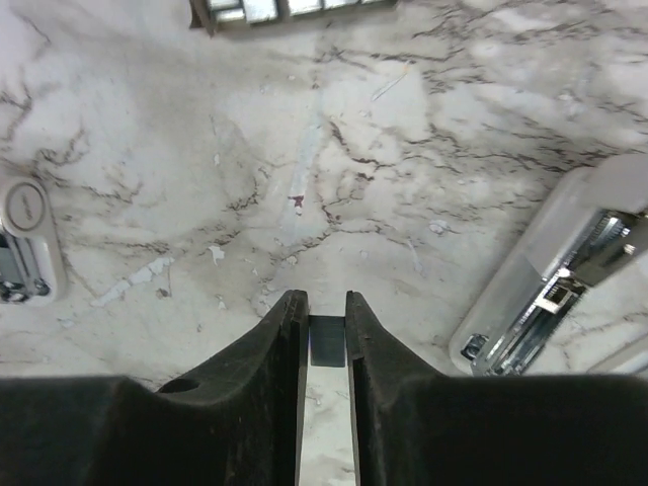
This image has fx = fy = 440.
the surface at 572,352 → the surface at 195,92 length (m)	0.206
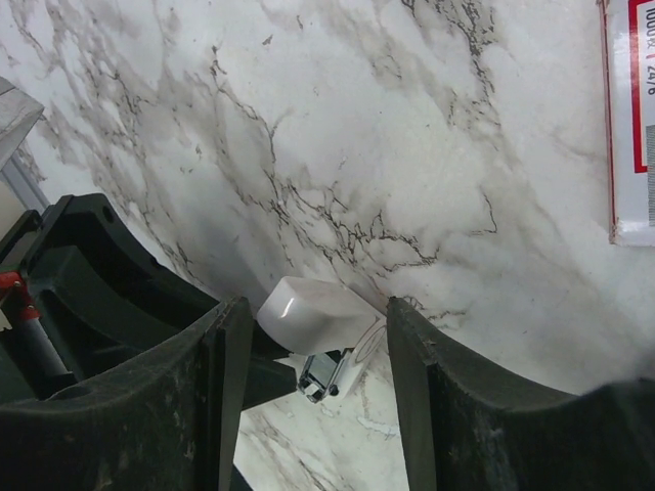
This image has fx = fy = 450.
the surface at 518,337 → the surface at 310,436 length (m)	0.139
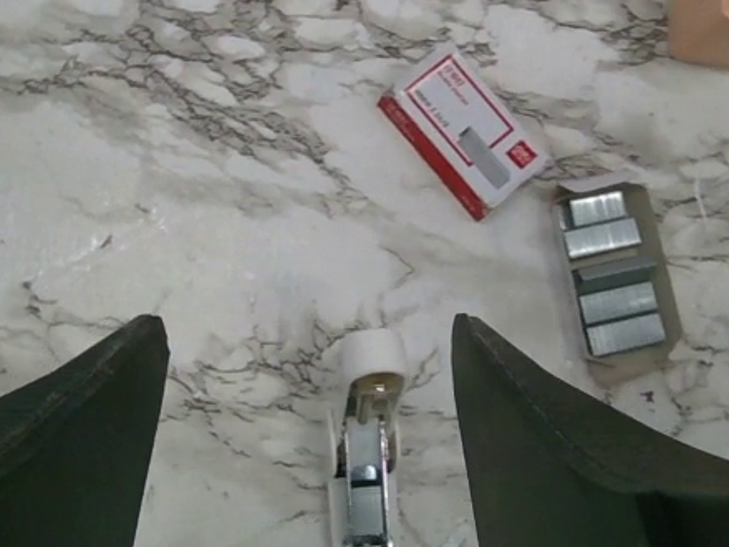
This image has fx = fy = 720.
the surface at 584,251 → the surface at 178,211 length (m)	0.174
